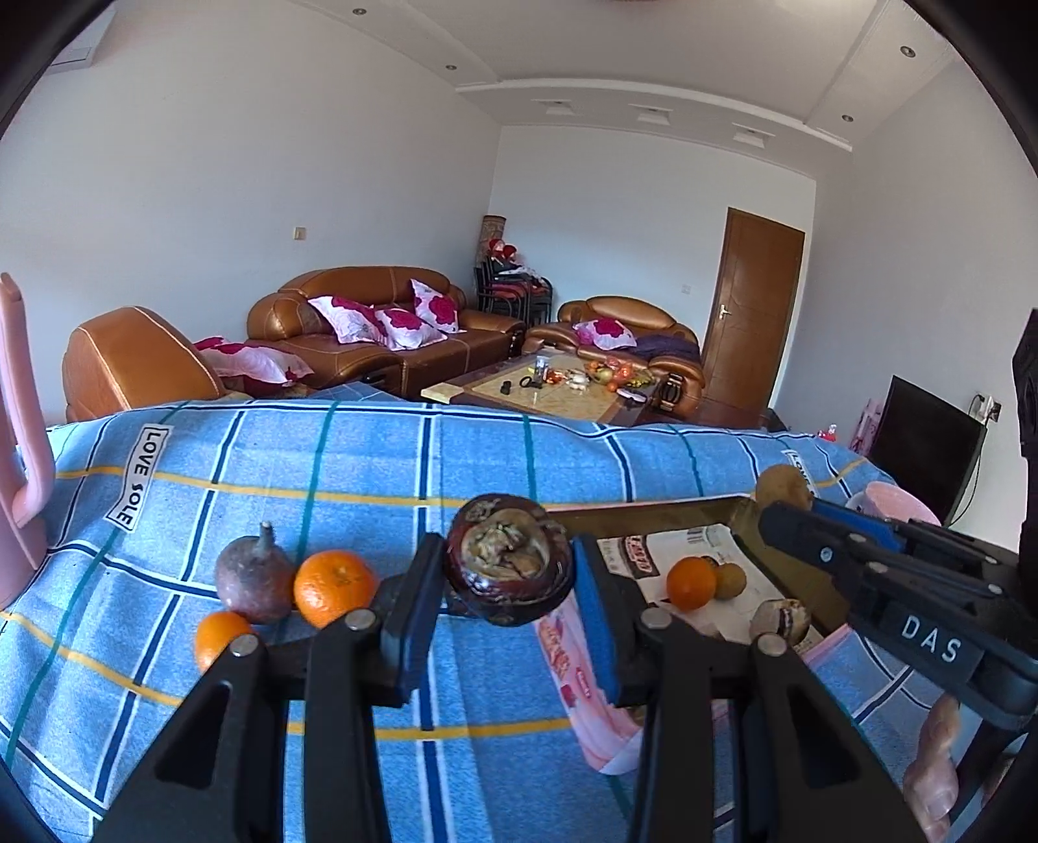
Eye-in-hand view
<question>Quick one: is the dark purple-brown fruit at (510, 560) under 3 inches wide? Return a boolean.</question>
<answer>True</answer>
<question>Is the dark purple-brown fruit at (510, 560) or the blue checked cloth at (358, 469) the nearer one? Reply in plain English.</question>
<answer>In the depth comparison of the dark purple-brown fruit at (510, 560) and the blue checked cloth at (358, 469), the closer one is the dark purple-brown fruit.</answer>
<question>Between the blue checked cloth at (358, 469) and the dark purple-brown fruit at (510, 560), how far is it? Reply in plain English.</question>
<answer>distance from the dark purple-brown fruit at (510, 560) to the blue checked cloth at (358, 469) is roughly 19.5 centimetres</answer>
